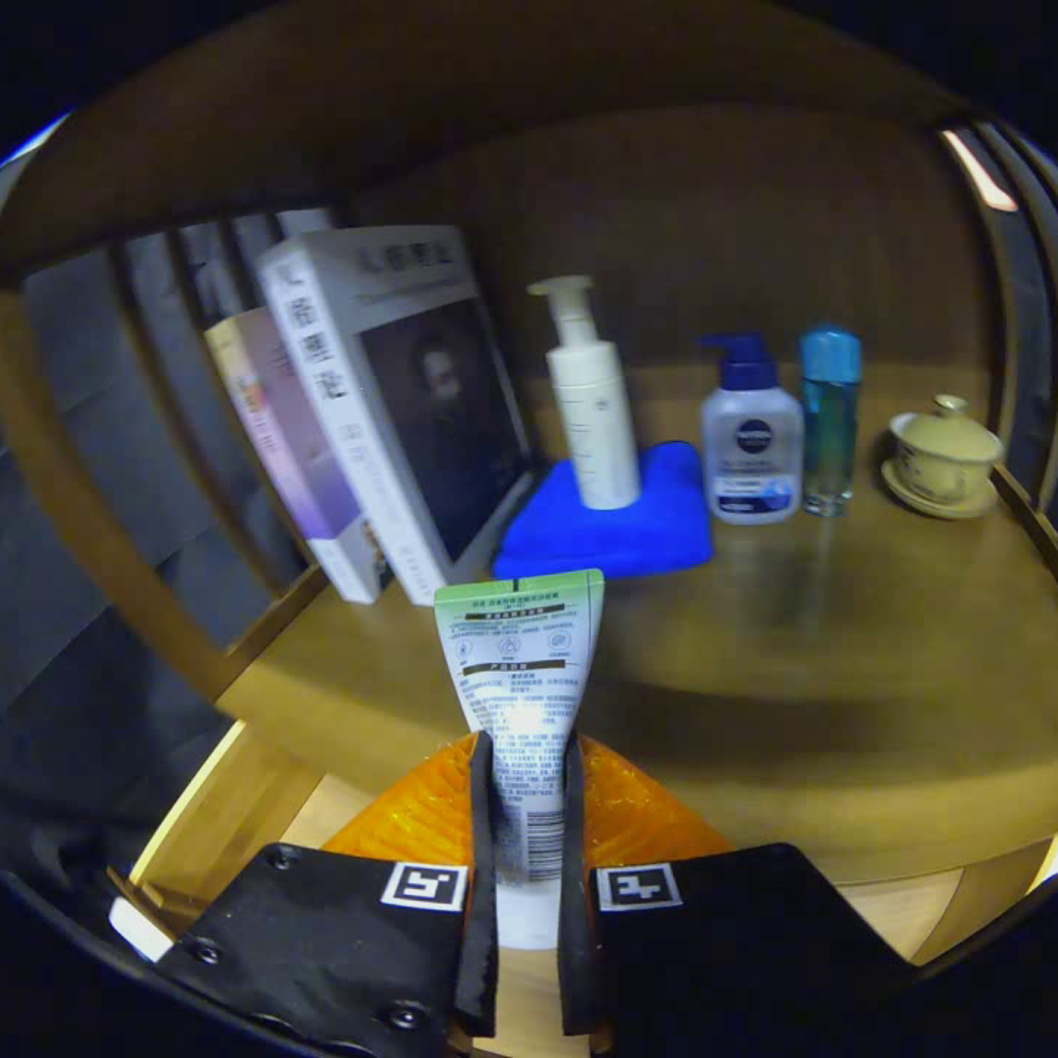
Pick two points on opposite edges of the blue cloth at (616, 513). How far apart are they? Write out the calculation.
Physical size ≈ 12.7 cm
Edge pixels: (507, 530), (702, 501)
Size in the image = √((702 − 507)² + (530 − 501)²) = 197 px
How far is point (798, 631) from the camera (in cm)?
21.3
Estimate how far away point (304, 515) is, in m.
0.28
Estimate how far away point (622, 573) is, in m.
0.28
